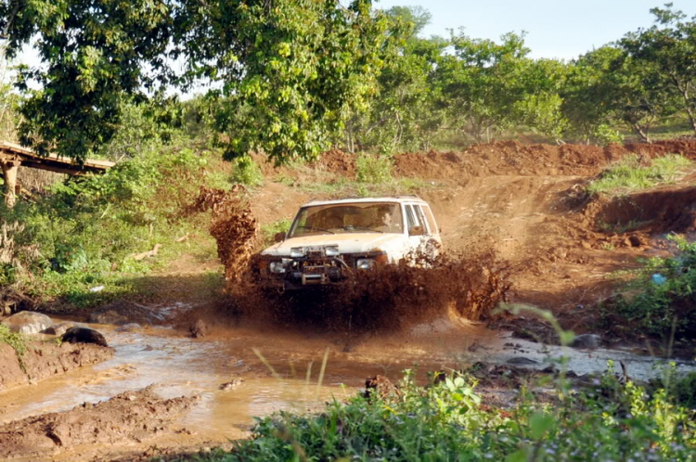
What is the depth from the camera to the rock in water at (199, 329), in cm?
1015.6
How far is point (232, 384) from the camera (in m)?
7.129
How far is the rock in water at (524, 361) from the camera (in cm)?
796.1
